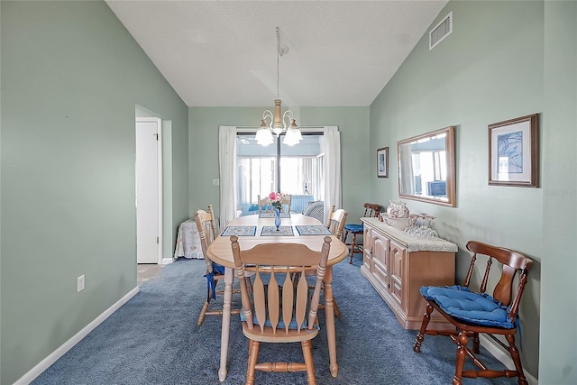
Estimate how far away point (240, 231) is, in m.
2.617
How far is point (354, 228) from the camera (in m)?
4.328
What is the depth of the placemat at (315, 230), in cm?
260.4
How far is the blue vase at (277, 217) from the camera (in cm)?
268.0
